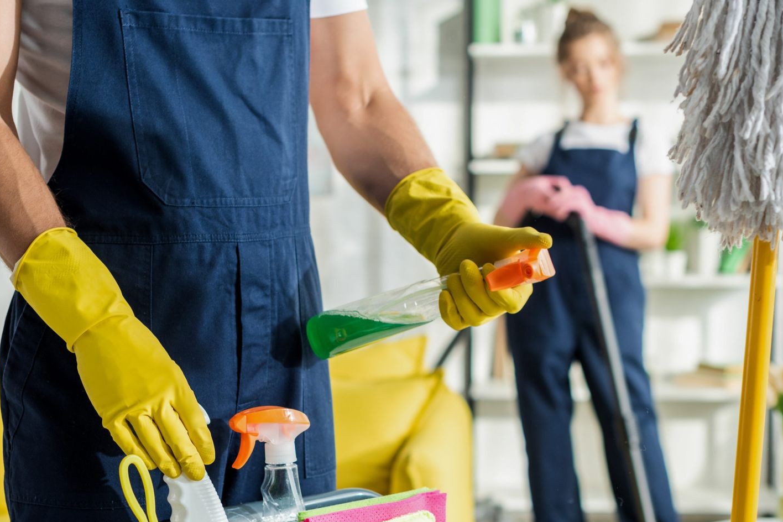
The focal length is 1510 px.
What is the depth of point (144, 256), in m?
1.688
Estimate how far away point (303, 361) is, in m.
1.779
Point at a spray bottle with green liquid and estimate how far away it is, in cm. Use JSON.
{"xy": [411, 306], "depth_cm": 166.9}
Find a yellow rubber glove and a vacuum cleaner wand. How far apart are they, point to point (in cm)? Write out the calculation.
Yellow rubber glove: at (114, 354), depth ≈ 156.3 cm
Vacuum cleaner wand: at (637, 471), depth ≈ 308.5 cm
Offset in the image plane ≈ 81.3 cm
Depth offset = 308.5 − 156.3 = 152.2 cm
Total distance = √(offset in the image plane² + depth offset²) = √(81.3² + 152.2²) = 172.6 cm
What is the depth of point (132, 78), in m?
1.682
